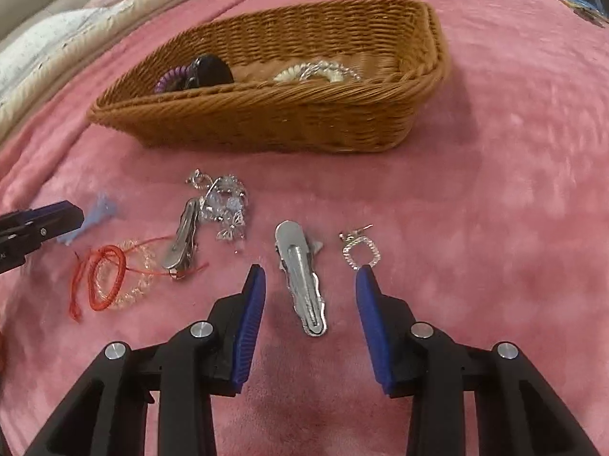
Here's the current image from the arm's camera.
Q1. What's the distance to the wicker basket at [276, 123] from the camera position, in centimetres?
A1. 16.7 centimetres or so.

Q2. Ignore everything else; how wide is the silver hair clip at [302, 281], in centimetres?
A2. Around 1.4 centimetres across.

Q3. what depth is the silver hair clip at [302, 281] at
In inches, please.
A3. The camera is 5.1 inches from the silver hair clip at [302, 281].

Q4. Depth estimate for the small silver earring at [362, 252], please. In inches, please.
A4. It's roughly 5.5 inches from the lens.

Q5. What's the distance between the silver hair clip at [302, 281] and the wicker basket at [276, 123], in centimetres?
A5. Just about 9.1 centimetres.

